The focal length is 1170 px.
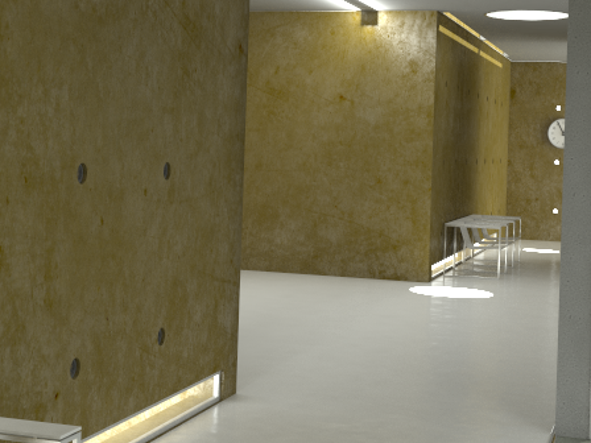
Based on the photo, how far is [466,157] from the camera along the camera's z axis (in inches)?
661

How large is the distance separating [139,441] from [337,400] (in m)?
1.70

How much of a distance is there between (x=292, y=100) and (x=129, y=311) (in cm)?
889

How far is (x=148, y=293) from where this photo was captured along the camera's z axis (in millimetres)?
6198

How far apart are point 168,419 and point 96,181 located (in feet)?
5.68

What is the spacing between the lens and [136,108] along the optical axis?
19.4ft

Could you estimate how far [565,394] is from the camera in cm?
681

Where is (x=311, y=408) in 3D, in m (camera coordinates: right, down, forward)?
(0.10, 1.14, 7.31)

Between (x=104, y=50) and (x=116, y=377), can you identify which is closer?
(x=104, y=50)

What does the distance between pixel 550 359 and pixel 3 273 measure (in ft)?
18.4

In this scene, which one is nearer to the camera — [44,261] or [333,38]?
[44,261]

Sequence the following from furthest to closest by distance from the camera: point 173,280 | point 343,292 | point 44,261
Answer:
point 343,292, point 173,280, point 44,261

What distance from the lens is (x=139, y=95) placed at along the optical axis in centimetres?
593

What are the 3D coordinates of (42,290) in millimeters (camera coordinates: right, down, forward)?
(-1098, 299, 5105)

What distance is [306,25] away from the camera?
47.6 ft

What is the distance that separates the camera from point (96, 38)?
5440 mm

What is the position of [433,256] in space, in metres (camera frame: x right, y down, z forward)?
(1.70, 0.42, 14.52)

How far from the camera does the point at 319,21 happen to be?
1446 cm

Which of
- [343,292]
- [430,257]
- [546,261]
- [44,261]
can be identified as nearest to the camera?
[44,261]

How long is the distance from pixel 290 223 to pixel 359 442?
8.29 metres

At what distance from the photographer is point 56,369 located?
5.27 m

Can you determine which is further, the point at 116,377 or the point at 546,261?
the point at 546,261

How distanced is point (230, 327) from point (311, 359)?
161 cm
